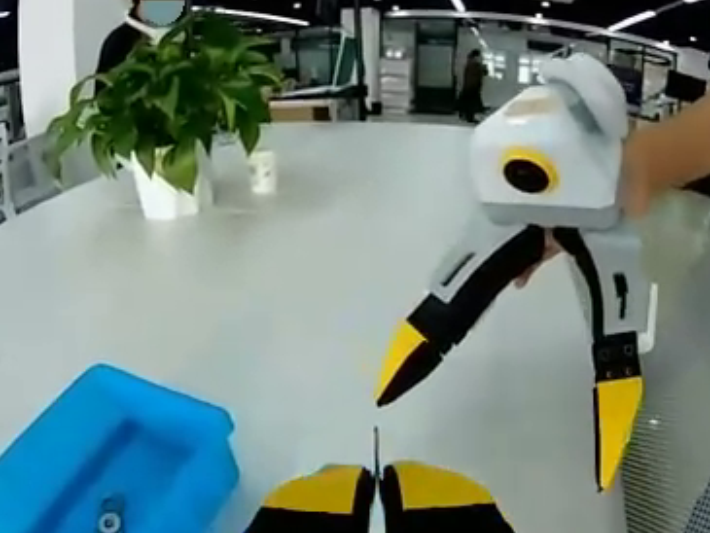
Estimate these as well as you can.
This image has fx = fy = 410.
How far away from the viewer does the point at <430, 197> sit? Use centimeters.
70 centimeters
How far does the point at <306, 139> lie from the point of view of this shot? Use centimeters.
133 centimeters
The point at <674, 417> closer than the point at <520, 59>?
yes
The point at <37, 263> vs the point at <516, 351>: is the first one nearer the camera?
no
